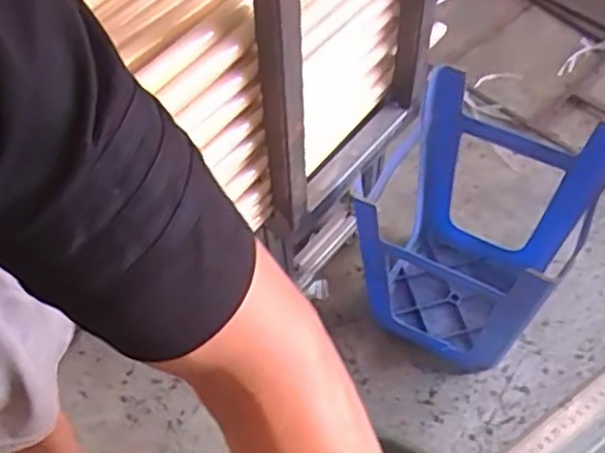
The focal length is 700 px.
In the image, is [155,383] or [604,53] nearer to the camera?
[155,383]

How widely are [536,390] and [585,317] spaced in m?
0.189

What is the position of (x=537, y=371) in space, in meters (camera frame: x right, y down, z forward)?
(0.440, 0.273, 1.302)

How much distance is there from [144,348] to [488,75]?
150.8cm

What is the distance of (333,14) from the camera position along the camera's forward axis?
102.6 centimetres

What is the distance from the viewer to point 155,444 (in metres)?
1.256

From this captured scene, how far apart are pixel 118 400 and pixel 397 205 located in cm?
68.3

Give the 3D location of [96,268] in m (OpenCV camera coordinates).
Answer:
(-0.078, 0.016, 0.262)

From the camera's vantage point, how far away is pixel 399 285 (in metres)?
1.407

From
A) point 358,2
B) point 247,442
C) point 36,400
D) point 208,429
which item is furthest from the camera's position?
point 208,429

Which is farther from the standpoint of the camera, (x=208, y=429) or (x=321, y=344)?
(x=208, y=429)

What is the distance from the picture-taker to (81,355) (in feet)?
4.419

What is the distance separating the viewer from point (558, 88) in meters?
1.666

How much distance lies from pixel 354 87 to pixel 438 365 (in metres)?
0.537

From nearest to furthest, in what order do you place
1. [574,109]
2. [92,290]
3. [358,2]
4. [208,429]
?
[92,290], [358,2], [208,429], [574,109]

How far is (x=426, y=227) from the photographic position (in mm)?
1445

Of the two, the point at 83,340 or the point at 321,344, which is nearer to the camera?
the point at 321,344

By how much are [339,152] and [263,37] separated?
1.082 feet

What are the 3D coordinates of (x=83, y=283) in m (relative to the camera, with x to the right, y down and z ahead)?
(-0.083, 0.022, 0.264)

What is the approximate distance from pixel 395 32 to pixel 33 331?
2.153ft

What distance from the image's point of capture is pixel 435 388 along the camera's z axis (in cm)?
128.5

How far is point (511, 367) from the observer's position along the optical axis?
1.302m

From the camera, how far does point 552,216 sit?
48.54 inches
